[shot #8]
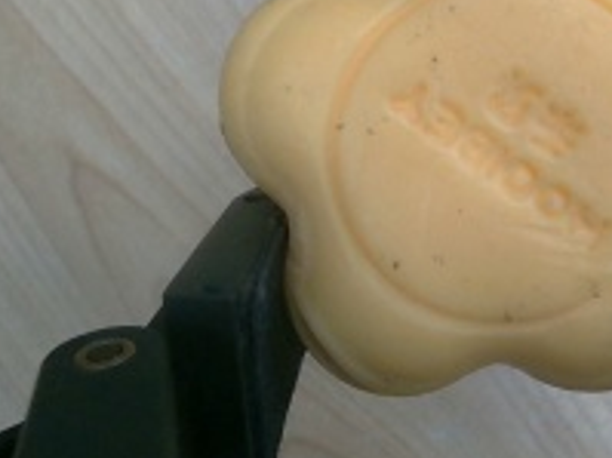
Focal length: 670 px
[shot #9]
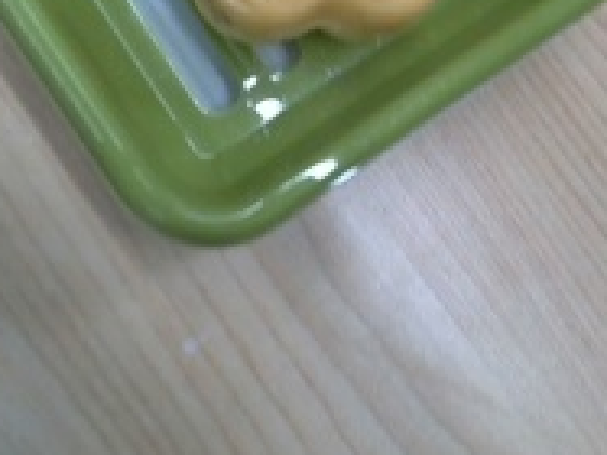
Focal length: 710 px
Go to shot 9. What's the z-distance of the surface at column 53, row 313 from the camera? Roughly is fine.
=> Around 164 mm
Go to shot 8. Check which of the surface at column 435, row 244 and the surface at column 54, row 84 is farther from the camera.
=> The surface at column 54, row 84
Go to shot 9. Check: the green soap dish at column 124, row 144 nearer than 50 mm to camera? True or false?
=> False
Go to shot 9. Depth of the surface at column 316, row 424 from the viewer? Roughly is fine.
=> Around 177 mm
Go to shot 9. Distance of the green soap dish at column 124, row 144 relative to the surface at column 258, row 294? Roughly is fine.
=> Around 64 mm
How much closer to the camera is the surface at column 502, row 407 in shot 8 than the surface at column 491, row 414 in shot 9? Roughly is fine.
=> 33 mm
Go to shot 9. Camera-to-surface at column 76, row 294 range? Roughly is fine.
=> Around 165 mm
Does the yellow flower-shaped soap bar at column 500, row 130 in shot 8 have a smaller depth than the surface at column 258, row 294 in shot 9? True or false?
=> True
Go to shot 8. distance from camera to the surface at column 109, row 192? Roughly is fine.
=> Around 156 mm
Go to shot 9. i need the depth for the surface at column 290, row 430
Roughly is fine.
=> Around 176 mm
